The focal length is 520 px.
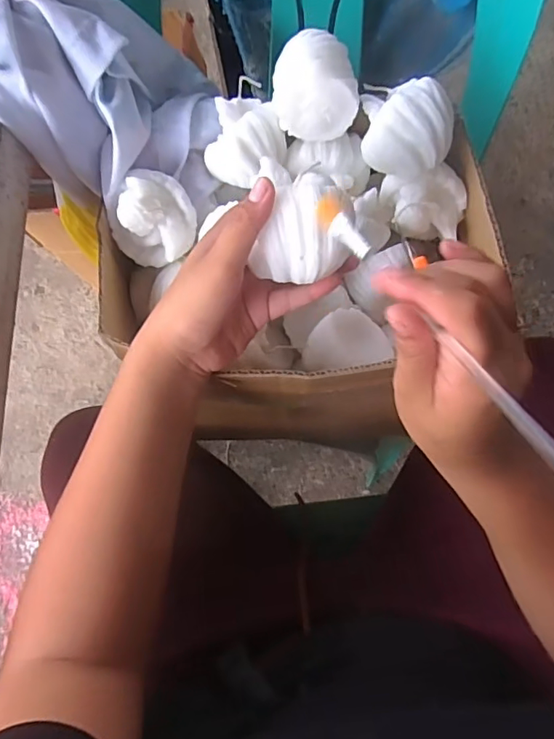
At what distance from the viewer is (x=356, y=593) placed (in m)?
0.439

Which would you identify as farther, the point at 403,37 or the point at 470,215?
the point at 403,37

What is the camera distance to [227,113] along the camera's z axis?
39.7 cm

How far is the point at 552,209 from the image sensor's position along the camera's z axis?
1.071 meters

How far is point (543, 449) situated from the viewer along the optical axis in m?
0.206

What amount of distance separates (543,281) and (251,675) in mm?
992

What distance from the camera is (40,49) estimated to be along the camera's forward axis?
1.239 feet

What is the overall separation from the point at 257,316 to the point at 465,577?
28.2 centimetres

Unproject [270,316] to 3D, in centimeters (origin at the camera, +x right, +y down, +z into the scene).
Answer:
(-0.5, -3.6, 34.8)

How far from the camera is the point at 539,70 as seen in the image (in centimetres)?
116.3

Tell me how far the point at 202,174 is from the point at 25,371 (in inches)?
31.65

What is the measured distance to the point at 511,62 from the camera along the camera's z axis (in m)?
0.455

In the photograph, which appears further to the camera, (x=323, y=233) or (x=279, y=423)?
(x=279, y=423)

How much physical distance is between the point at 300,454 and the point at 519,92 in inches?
37.45

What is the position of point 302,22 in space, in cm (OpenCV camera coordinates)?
(2.6, -34.8, 52.1)

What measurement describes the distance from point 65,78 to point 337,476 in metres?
0.779

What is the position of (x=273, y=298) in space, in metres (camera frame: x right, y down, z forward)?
(-0.003, -0.047, 0.343)

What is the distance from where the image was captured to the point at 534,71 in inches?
45.96

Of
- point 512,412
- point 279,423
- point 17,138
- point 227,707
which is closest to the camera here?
point 512,412

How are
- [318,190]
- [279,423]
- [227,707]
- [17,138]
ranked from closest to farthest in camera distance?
[318,190]
[227,707]
[17,138]
[279,423]

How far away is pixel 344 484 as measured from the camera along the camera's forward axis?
0.979m

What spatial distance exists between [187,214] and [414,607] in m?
0.368

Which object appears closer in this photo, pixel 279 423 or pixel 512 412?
pixel 512 412
